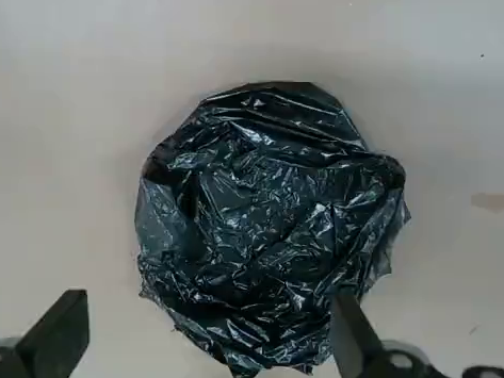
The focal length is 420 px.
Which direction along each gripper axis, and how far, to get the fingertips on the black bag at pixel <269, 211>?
47 mm right; 58 mm down; 377 mm forward.

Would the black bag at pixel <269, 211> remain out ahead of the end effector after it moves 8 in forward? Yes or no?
Yes.

